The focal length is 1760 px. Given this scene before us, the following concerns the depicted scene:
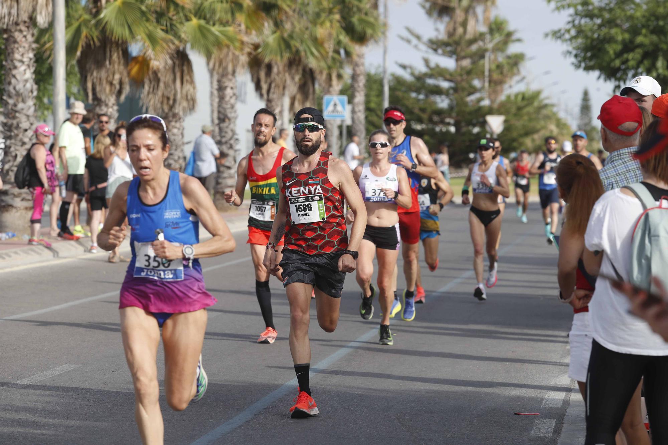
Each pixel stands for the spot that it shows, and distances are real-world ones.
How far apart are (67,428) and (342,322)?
8.11 m

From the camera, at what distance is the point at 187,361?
29.4ft

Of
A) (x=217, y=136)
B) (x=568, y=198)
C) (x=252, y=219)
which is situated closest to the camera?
(x=568, y=198)

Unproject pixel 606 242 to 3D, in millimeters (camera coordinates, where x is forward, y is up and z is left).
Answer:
(6687, -76, -1036)

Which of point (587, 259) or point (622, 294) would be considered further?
point (587, 259)

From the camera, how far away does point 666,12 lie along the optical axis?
56.3 meters

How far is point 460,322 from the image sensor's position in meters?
18.6

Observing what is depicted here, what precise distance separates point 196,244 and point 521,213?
4420cm

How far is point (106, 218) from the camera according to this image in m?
9.48

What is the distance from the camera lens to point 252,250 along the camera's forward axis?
53.4 ft

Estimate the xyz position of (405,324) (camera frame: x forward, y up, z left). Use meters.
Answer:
(18.42, -1.07, -0.75)

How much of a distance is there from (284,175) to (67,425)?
8.67 ft

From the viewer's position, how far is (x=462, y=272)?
27000 millimetres

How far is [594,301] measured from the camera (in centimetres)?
702

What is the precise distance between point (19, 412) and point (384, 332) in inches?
214

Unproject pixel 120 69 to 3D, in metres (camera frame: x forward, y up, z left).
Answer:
(38.75, 3.37, 4.71)

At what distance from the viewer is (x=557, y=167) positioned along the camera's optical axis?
831cm

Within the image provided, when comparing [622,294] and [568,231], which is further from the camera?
[568,231]

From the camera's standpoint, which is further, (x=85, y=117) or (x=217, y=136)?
(x=217, y=136)

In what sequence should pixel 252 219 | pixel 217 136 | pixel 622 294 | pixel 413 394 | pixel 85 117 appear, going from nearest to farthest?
pixel 622 294 → pixel 413 394 → pixel 252 219 → pixel 85 117 → pixel 217 136

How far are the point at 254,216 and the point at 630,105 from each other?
8523mm

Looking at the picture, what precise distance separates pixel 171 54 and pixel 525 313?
2362cm

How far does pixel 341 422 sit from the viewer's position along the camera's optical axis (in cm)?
1109
